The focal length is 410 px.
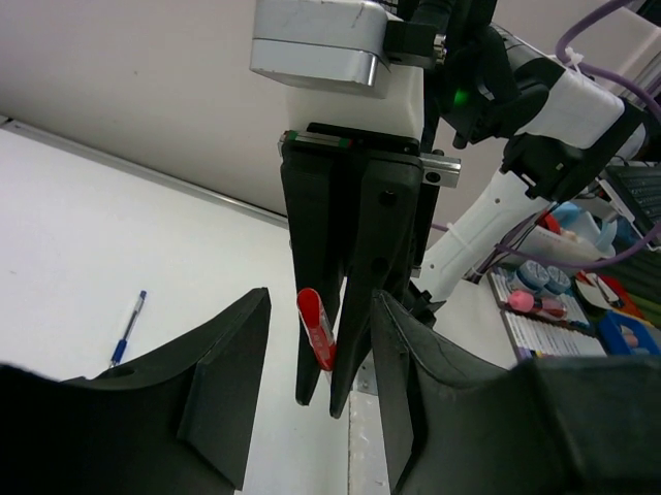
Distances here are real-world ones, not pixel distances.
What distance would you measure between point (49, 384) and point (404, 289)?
0.199 metres

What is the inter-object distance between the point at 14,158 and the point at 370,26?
762 millimetres

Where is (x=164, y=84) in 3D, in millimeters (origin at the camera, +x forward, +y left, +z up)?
(723, 305, 296)

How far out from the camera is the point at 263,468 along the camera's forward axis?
0.479 m

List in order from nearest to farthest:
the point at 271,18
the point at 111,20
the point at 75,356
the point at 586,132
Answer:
the point at 271,18, the point at 586,132, the point at 75,356, the point at 111,20

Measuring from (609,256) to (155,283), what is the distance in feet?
3.462

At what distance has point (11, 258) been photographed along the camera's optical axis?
0.534 meters

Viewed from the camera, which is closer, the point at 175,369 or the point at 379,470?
the point at 175,369

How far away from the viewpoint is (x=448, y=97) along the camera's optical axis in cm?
25.6

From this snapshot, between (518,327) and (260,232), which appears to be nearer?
(260,232)

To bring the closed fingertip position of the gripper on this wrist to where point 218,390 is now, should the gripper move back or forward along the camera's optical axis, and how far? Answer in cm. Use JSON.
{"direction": "back", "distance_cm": 5.9}

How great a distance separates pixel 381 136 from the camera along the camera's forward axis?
17.1 centimetres

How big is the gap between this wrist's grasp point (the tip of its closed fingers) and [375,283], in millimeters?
41

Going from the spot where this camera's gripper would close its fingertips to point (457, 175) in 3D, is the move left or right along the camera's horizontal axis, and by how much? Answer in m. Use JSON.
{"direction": "right", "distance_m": 0.057}

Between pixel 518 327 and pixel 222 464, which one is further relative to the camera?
pixel 518 327

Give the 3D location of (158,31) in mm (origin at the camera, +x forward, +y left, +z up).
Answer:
(666, 292, 360)

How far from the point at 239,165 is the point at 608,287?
317.8 centimetres

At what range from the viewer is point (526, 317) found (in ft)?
2.923

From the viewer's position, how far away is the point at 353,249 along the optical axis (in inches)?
7.98

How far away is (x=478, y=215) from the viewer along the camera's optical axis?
51.0 centimetres

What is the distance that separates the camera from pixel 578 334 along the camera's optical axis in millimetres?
926

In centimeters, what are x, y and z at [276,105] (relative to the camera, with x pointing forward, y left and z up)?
(74.9, 10.8, 26.5)

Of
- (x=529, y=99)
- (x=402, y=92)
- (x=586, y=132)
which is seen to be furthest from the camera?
(x=586, y=132)

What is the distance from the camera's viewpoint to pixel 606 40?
62.8 centimetres

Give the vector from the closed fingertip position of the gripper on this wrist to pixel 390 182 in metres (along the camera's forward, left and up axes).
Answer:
(0.009, -0.029, 0.044)

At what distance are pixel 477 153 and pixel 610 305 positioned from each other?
2.663m

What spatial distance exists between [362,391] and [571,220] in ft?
2.529
